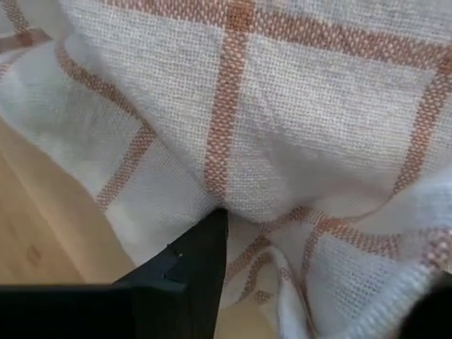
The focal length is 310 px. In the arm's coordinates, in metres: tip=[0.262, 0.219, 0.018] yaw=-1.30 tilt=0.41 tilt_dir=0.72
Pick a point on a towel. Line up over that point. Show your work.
Towel: at (318, 122)
Spot straight below the gripper: (271, 222)
Gap right in the picture: about 0.016 m
Gap up in the picture: about 0.034 m
Picture right, in the arm's axes = (cos(yaw), sin(yaw)) = (cos(-1.30), sin(-1.30)) = (0.267, -0.964)
Picture up, in the arm's axes = (-sin(yaw), cos(yaw)) = (0.964, 0.267)
Move = gap right * picture right + gap up * picture up = 0.016 * (0.267, -0.964) + 0.034 * (0.964, 0.267) = (0.037, -0.006) m
Goal = tip + move = (0.262, 0.219) + (0.037, -0.006) = (0.299, 0.213) m
Length of the move = sqrt(0.037^2 + (-0.006)^2) = 0.037 m
Already lined up (within 0.02 m)? 0.037 >= 0.02, so no
